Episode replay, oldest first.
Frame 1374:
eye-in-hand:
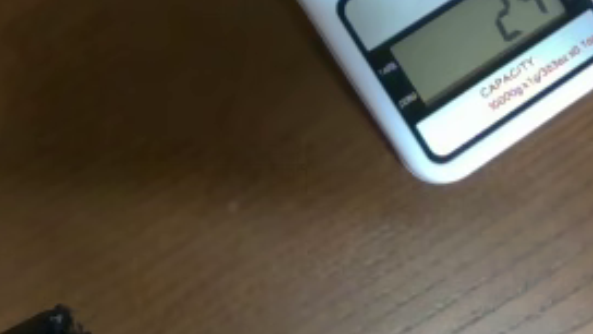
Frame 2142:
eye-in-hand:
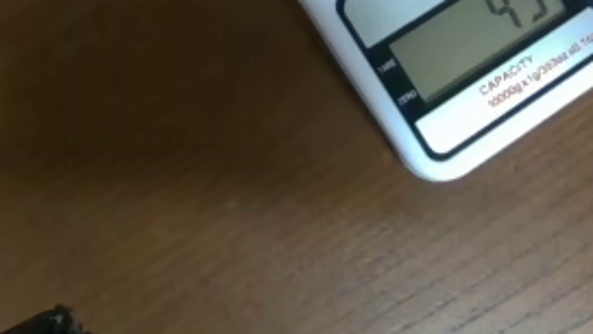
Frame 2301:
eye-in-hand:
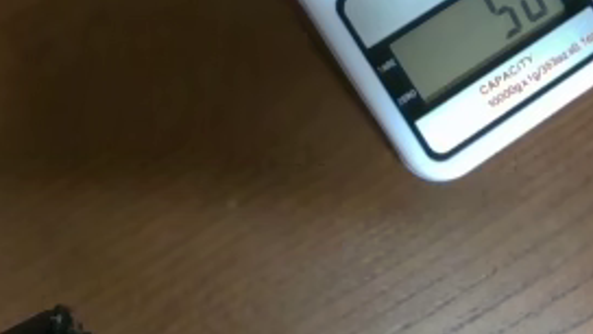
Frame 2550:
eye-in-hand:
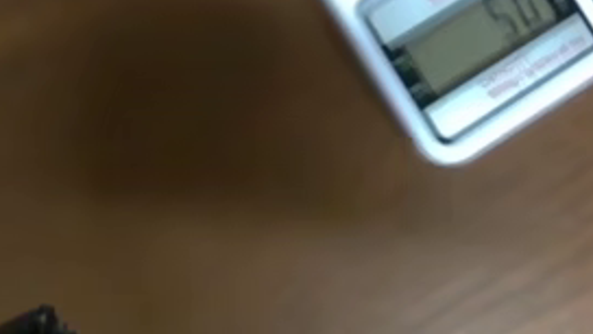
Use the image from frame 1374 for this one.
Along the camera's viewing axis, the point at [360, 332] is 21.0 cm out.
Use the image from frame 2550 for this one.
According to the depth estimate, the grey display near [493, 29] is 22.8 cm from the camera.
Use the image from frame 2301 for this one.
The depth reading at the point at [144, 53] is 21.5 cm.
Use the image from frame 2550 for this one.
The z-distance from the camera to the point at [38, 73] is 25.2 cm.
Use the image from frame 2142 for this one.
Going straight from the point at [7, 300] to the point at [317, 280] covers 8.4 cm.
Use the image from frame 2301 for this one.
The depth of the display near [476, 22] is 19.6 cm.
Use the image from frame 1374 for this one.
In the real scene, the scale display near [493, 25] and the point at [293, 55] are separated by 6.1 cm, point to point.
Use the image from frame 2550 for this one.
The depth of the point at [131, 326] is 23.9 cm.
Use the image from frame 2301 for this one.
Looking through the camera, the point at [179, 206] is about 21.3 cm away.
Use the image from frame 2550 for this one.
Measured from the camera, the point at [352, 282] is 23.7 cm away.
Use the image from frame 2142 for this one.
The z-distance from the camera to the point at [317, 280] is 21.1 cm.
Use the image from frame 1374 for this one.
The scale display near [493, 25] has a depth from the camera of 19.7 cm.
